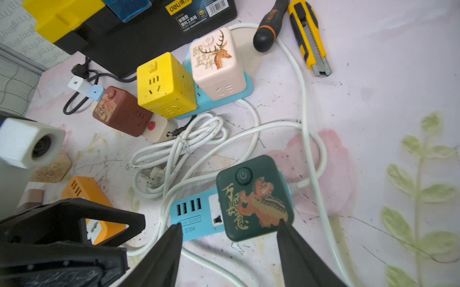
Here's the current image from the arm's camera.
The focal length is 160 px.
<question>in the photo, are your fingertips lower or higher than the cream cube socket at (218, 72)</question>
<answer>The fingertips are lower in the photo.</answer>
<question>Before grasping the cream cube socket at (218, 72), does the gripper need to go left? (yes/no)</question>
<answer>yes</answer>
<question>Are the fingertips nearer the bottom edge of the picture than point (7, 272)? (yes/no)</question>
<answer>No.</answer>
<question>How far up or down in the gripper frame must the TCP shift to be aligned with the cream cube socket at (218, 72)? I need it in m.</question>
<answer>About 0.071 m up.</answer>
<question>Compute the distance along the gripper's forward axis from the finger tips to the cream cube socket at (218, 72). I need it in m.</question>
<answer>Roughly 0.138 m.</answer>
